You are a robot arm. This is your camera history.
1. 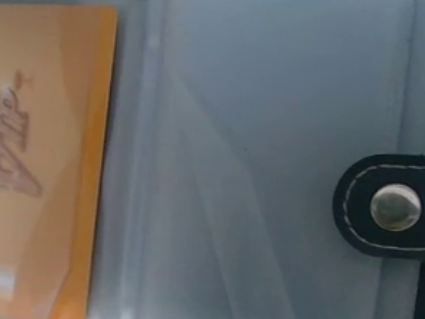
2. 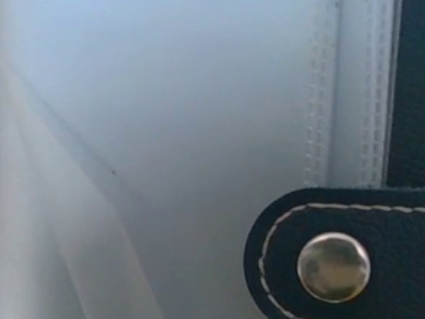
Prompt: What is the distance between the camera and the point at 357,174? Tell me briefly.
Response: 0.088 m, roughly.

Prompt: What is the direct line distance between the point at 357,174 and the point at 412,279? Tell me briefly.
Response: approx 0.018 m

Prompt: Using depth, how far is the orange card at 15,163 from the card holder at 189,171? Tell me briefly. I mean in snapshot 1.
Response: Around 0.050 m, point to point.

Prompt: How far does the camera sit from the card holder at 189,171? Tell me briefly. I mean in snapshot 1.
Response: 0.140 m.

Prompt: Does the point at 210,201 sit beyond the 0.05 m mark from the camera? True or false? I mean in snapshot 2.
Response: True

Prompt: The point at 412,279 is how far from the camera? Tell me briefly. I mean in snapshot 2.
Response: It's roughly 0.079 m from the lens.

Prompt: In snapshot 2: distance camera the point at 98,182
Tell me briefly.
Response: About 0.096 m.

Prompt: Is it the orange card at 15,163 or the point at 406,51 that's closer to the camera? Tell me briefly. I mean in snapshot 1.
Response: The point at 406,51 is nearer.

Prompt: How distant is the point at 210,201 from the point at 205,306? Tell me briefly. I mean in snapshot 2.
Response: About 0.017 m, straight-line.

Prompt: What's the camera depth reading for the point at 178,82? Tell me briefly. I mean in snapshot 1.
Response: Somewhere near 0.142 m.

